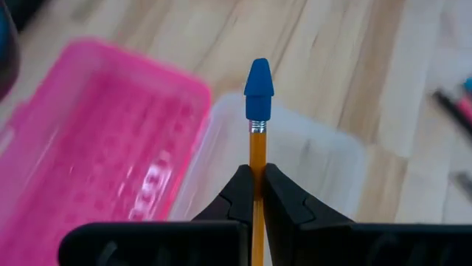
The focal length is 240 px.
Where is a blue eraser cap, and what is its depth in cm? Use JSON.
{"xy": [259, 86], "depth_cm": 9.2}
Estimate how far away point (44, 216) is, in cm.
19.2
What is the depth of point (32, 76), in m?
0.224
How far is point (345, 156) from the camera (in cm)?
23.2
